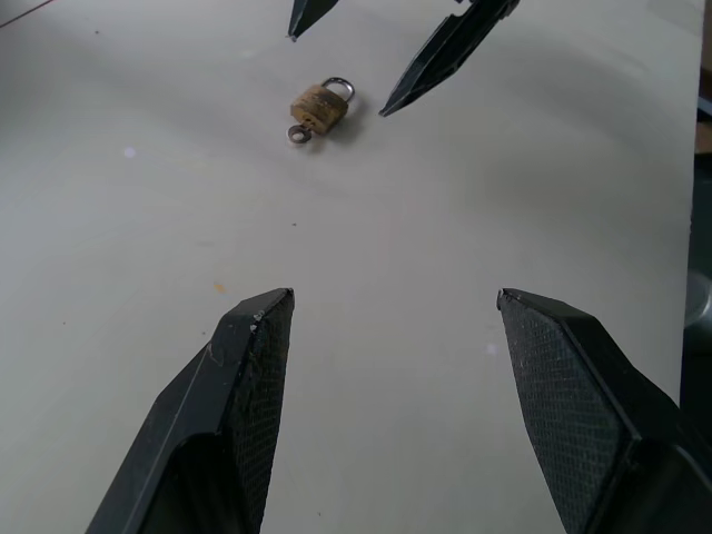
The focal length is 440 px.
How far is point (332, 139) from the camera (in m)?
0.24
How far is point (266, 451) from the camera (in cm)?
7.5
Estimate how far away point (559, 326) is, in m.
0.07
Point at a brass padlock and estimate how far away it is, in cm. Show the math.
Pixel: (319, 108)
Opposite edges: (304, 93), (333, 126)
Span in pixels = √((333 − 304)² + (126 − 93)²) = 44 px
Actual span ≈ 2.4 cm
Distance from the camera = focal length × actual span / span in pixels = 440 × 2.4 / 44 = 24.0 cm
